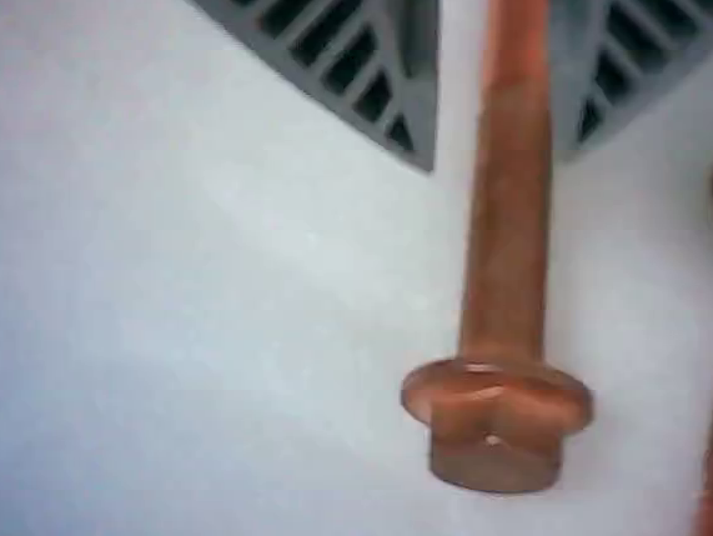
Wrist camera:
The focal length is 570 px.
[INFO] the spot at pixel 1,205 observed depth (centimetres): 15
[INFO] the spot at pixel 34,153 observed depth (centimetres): 15
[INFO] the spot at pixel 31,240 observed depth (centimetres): 16
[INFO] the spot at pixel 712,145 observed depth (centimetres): 14
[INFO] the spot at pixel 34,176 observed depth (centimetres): 15
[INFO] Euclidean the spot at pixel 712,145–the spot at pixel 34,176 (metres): 0.17
